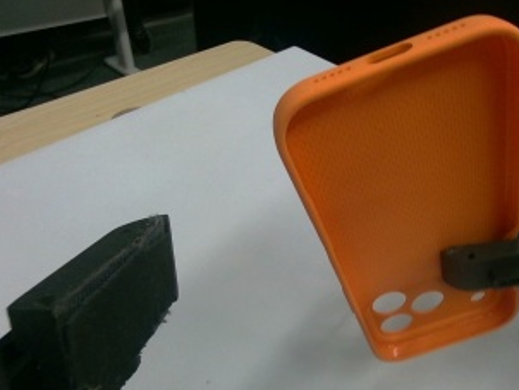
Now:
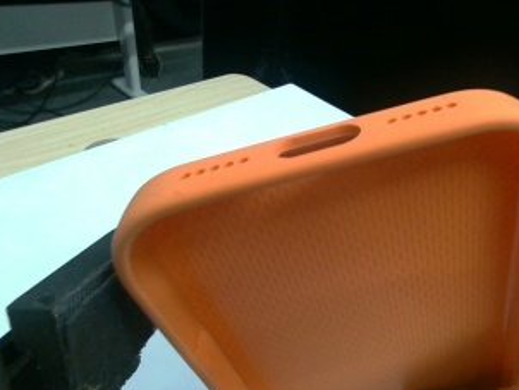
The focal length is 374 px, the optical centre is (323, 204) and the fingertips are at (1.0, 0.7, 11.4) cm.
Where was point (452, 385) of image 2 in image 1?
[472, 238]
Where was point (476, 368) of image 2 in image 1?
[486, 222]
